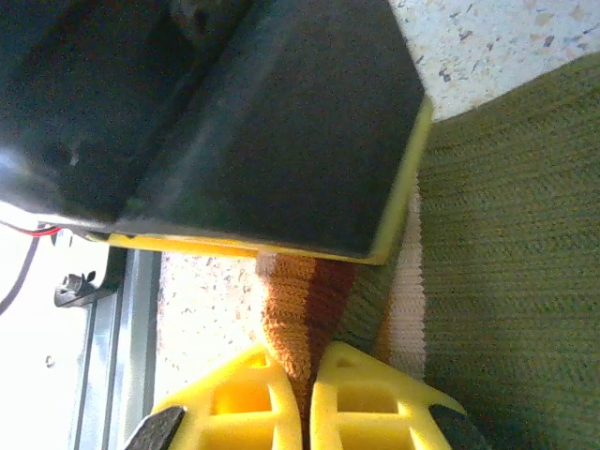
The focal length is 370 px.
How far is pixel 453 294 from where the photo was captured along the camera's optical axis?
9.1 cm

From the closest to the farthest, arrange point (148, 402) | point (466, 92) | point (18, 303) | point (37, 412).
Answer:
1. point (466, 92)
2. point (148, 402)
3. point (37, 412)
4. point (18, 303)

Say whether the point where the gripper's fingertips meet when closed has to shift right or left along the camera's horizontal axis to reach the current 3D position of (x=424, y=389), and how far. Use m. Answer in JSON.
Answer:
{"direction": "right", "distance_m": 0.021}

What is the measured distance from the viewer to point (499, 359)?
8.2 centimetres

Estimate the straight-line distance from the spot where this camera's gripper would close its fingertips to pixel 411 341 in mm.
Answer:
28

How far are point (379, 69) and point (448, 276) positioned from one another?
0.182ft

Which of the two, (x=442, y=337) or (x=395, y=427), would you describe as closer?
(x=395, y=427)

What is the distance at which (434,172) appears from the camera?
10.3 centimetres

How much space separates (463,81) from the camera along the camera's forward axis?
0.342 feet

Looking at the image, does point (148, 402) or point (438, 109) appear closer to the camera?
point (438, 109)

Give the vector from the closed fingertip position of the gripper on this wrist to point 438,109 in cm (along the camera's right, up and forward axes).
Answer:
(3.9, 7.0, 1.4)

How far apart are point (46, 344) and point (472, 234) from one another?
0.276 meters

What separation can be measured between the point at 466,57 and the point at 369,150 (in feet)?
0.224

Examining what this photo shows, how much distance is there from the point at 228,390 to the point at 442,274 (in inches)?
2.33

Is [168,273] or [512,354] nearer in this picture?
[512,354]

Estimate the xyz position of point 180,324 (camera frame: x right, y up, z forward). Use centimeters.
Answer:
(-5.2, -4.1, 15.8)

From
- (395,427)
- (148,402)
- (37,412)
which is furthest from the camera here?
(37,412)

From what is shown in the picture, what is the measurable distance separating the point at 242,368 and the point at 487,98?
0.092 m

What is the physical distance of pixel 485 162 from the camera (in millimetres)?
95

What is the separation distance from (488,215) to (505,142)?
0.064ft

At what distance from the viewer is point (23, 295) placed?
300 millimetres

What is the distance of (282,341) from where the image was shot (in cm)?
8.1

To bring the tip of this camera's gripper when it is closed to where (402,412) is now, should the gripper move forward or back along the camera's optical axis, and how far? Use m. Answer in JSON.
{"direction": "back", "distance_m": 0.032}

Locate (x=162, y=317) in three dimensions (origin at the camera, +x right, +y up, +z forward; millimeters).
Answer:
(-64, -41, 167)

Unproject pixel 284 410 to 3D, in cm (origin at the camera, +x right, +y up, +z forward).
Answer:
(-0.3, -3.1, 6.2)

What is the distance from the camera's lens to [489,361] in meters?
0.083

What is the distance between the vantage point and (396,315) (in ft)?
0.326
